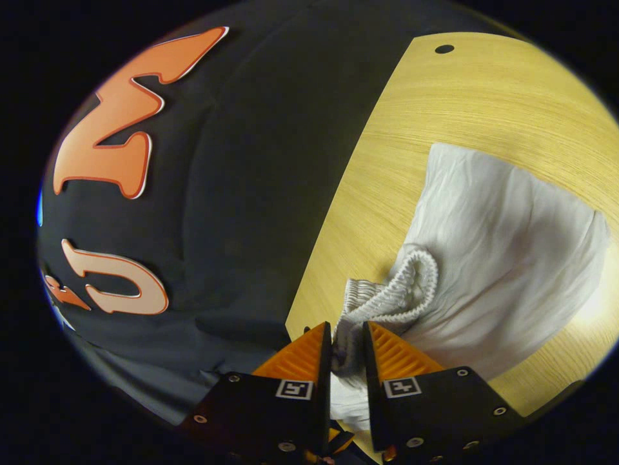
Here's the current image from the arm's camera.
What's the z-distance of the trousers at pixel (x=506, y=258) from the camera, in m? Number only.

0.109

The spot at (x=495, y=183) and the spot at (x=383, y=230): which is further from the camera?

spot at (x=383, y=230)

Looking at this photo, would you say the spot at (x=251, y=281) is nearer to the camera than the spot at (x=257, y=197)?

no

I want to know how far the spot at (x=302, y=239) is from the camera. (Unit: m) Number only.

0.428

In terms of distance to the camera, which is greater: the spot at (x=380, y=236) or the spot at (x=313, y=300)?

spot at (x=313, y=300)

